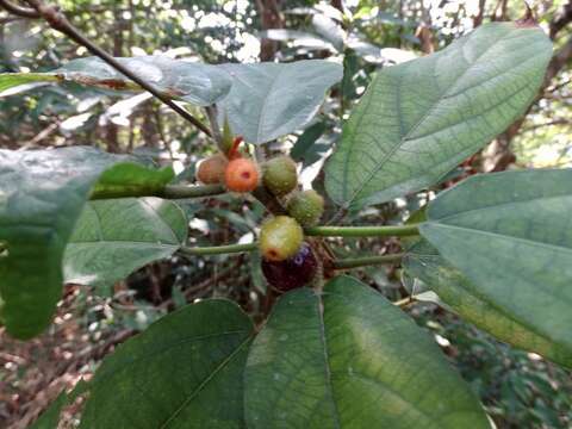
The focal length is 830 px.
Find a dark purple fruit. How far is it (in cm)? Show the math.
Location: (291, 269)
Edge pixels: (267, 280), (316, 260)
Size in the image = sqrt((316 - 267)**2 + (280 - 260)**2) = 53 px
True size ~ 1.5 cm
Distance = focal length * true size / size in the image = 830 * 1.5 / 53 = 23.5 cm
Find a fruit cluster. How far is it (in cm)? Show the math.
Location: (277, 229)
Edge pixels: (234, 141), (311, 279)
Size in the image = sqrt((311 - 234)**2 + (279 - 141)**2) = 158 px
True size ~ 4.2 cm
Distance = focal length * true size / size in the image = 830 * 4.2 / 158 = 22.1 cm
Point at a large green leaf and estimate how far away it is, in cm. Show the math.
Location: (435, 113)
Edge pixels: (328, 192), (542, 35)
Size in the image = sqrt((542 - 328)**2 + (192 - 35)**2) = 265 px
True size ~ 7.6 cm
Distance = focal length * true size / size in the image = 830 * 7.6 / 265 = 23.8 cm
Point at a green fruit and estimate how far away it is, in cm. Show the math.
Location: (280, 238)
Edge pixels: (265, 257), (294, 221)
Size in the image = sqrt((294 - 265)**2 + (257 - 221)**2) = 46 px
True size ~ 1.2 cm
Distance = focal length * true size / size in the image = 830 * 1.2 / 46 = 21.7 cm
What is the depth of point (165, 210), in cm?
25.4
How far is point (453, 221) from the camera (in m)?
0.20
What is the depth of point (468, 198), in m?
0.21
